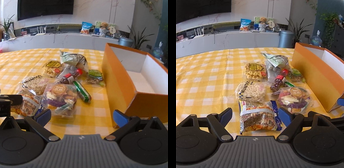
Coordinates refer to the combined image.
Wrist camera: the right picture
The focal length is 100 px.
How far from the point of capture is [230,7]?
1215 millimetres

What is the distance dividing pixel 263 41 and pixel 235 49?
1236mm

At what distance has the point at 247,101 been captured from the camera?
20.9cm

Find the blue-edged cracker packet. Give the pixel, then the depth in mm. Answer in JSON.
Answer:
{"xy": [259, 117], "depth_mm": 176}

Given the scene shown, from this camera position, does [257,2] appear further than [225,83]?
Yes

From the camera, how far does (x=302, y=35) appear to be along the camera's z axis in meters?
1.952

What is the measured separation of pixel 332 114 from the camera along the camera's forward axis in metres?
0.236

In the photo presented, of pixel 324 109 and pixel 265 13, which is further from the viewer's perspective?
pixel 265 13

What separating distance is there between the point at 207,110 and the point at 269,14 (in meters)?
1.943

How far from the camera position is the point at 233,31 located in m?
1.515

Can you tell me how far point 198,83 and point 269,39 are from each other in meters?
1.607

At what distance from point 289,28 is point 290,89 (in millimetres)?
2062

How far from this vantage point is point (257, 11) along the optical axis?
1440mm

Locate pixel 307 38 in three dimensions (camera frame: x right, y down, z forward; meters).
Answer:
(1.189, -1.127, 2.027)

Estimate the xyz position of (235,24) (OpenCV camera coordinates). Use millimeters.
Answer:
(-433, -1113, 1519)

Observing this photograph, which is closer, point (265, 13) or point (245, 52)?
point (245, 52)

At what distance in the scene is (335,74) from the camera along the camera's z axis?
207mm

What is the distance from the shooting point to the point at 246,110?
0.613 feet
